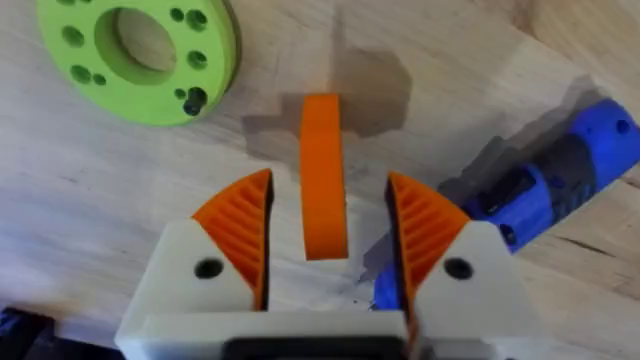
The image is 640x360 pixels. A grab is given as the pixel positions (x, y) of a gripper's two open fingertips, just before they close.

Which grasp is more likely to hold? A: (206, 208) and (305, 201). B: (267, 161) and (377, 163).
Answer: B

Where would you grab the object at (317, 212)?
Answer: [[280, 183], [366, 178]]

